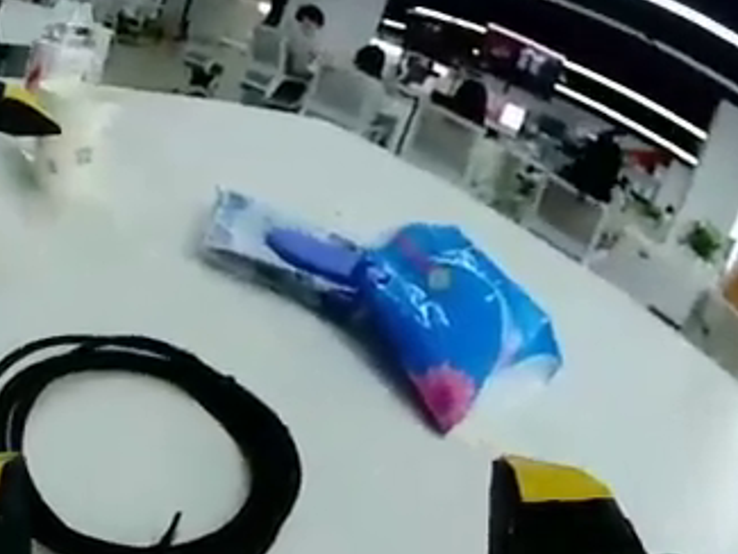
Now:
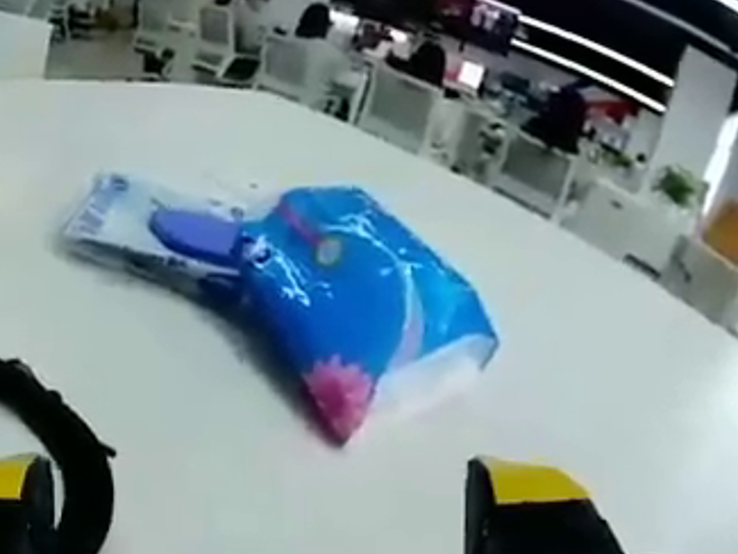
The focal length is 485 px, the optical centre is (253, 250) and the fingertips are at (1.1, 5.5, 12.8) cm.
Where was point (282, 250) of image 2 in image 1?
[400, 275]
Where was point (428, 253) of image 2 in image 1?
[514, 285]
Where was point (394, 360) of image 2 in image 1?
[496, 366]
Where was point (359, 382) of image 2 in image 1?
[465, 384]
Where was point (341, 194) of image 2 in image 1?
[451, 232]
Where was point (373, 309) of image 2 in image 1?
[478, 327]
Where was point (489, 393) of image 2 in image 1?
[550, 405]
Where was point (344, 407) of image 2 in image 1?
[451, 404]
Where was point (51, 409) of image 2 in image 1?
[229, 394]
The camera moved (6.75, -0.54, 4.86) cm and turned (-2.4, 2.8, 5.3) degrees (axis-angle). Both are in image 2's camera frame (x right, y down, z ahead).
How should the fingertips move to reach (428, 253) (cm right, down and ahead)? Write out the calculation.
Match in image 1: (514, 285)
Lens distortion: too large to triangulate
Estimated depth ~ 24.8 cm
Right of the camera ~ 9.4 cm
Down from the camera ~ 0.1 cm
From the fingertips = (right, down, depth) - fingertips = (9.4, 0.1, 24.8) - (1.1, 5.5, 12.8) = (8.3, -5.4, 12.0) cm
Between the fingers? no
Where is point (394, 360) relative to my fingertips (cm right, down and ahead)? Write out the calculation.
Match in image 1: (496, 366)
Lens distortion: too large to triangulate
Estimated depth ~ 20.6 cm
Right of the camera ~ 6.3 cm
Down from the camera ~ 4.9 cm
From the fingertips = (right, down, depth) - fingertips = (6.3, 4.9, 20.6) - (1.1, 5.5, 12.8) = (5.2, -0.6, 7.8) cm
Between the fingers? no
